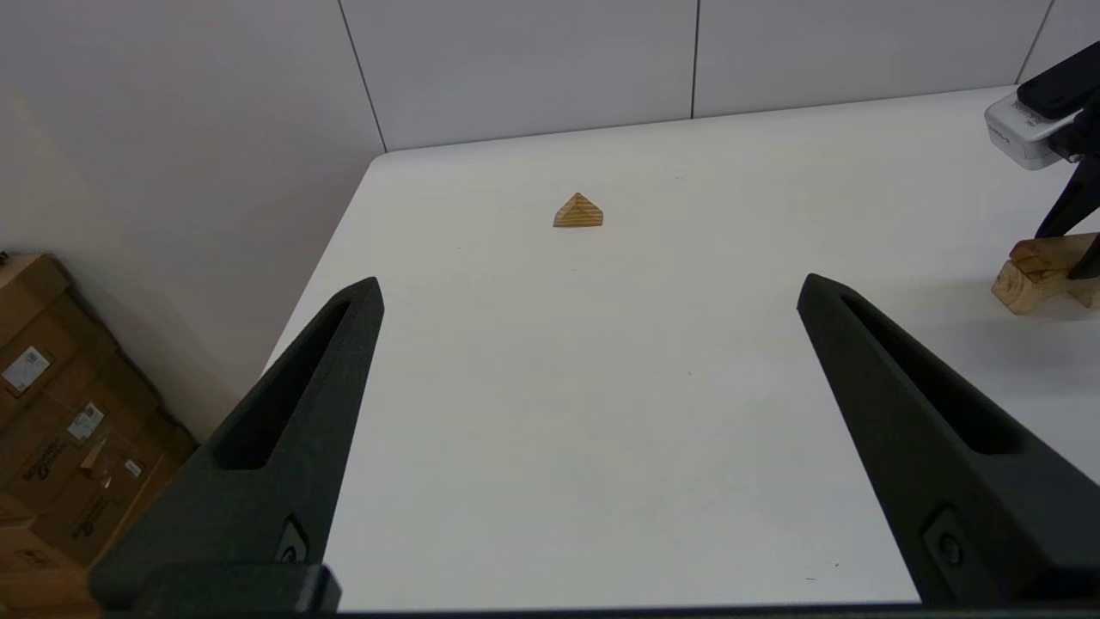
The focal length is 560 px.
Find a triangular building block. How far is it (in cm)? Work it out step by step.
Position in the image: (578, 212)
Opposite edges: (559, 210), (601, 210)
Apparent size = 601 - 559 = 42 px
Physical size: about 4.1 cm
Depth = focal length * physical size / apparent size = 560 * 4.1 / 42 = 54.7 cm
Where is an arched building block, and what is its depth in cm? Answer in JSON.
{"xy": [1017, 291], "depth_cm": 38.5}
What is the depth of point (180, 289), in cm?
88.2
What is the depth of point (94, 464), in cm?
98.9
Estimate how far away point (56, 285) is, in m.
0.91
